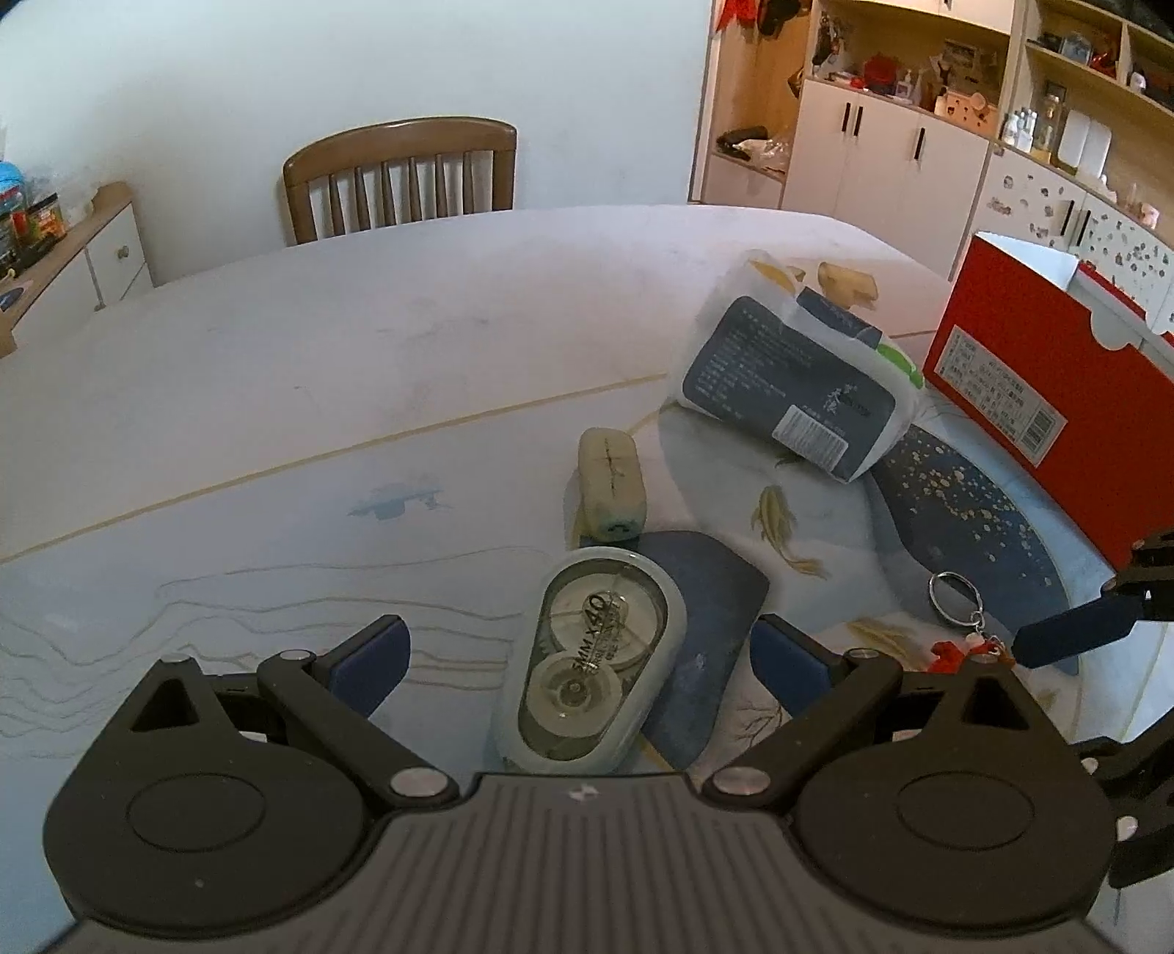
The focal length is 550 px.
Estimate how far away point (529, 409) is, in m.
0.255
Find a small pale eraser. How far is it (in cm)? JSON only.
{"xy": [611, 481], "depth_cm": 20.4}
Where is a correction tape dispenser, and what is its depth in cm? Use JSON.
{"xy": [591, 672], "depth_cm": 15.0}
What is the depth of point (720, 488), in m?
0.226
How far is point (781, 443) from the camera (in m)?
0.250
